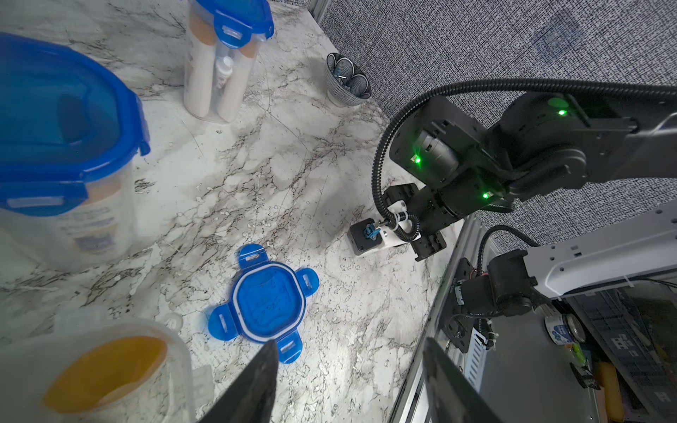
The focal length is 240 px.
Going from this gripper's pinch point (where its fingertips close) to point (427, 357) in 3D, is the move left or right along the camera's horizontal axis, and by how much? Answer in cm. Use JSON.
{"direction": "right", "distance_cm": 2.7}

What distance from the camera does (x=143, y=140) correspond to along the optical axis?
5.27 inches

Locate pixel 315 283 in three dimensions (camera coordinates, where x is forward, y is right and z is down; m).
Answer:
(0.304, -0.040, 0.082)

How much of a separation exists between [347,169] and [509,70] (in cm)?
43.1

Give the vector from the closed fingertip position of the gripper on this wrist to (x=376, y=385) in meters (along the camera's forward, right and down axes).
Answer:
(0.208, 0.038, 0.153)

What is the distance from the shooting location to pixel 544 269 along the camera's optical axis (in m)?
0.343

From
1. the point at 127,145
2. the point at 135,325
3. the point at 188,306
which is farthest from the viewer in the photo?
the point at 188,306

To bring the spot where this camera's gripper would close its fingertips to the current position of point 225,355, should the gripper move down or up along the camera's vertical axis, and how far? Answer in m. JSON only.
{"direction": "down", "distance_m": 0.075}

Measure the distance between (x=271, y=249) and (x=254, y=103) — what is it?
23.4 centimetres

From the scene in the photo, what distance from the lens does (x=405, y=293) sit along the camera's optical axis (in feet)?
1.317

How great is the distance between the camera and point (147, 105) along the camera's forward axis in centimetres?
28.1

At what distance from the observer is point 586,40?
0.449 meters

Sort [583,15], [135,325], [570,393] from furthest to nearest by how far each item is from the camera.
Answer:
[570,393] > [583,15] > [135,325]

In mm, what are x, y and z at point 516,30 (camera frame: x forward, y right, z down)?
(496, 357, -363)

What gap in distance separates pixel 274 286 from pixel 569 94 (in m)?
0.315

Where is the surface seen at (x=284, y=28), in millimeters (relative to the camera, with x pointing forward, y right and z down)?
(525, -137, -389)

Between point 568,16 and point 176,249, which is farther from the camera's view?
point 568,16

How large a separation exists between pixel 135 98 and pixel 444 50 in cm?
64.7

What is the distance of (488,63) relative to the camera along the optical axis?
1.778 ft

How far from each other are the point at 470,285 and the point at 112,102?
0.503 metres

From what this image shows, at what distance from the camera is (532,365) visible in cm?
53.2

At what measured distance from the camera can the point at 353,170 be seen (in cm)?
45.8

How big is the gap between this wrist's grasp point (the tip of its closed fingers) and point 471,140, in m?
0.184

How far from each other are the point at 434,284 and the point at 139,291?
0.435 meters

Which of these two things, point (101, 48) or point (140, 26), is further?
point (140, 26)

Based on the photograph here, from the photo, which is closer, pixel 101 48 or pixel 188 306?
pixel 188 306

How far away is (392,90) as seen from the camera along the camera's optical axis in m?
0.681
